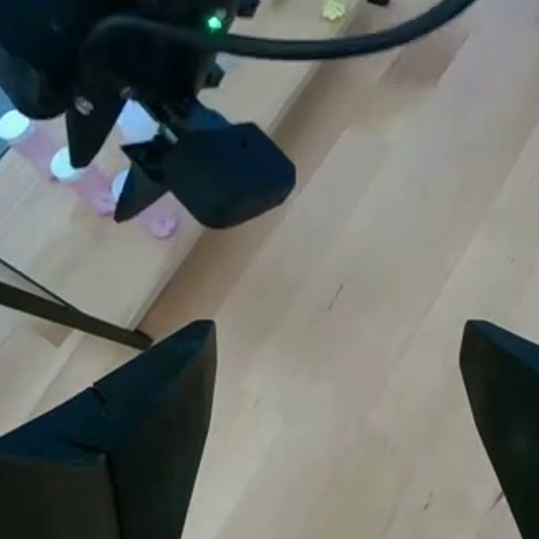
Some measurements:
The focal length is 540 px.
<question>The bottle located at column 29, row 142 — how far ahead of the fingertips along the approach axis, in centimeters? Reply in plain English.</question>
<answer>In the gripper's forward direction, the gap from the tips to the bottle located at column 29, row 142 measures 31.3 cm.</answer>
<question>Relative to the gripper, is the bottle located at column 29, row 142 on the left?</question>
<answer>Yes.</answer>
